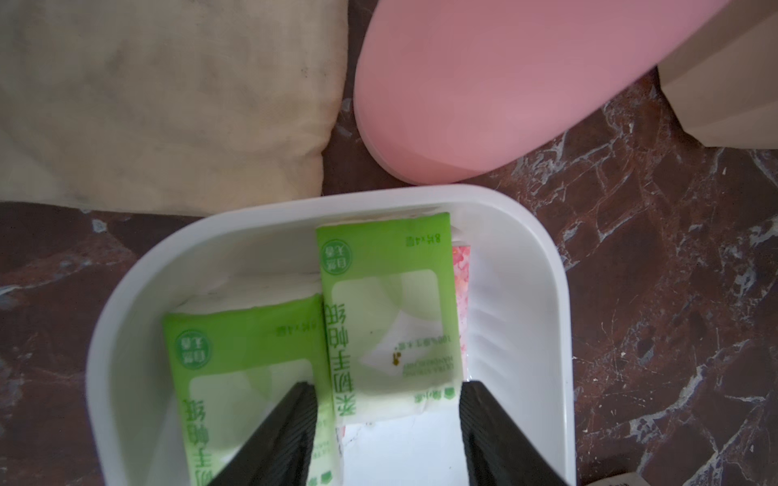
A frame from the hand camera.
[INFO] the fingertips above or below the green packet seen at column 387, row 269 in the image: below
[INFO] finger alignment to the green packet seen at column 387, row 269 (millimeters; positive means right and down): (0, -34)
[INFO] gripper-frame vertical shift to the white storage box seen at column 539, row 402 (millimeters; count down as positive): 28
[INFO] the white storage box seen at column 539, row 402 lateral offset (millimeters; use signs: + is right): 69
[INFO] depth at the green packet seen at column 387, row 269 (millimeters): 100
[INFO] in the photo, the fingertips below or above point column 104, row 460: above
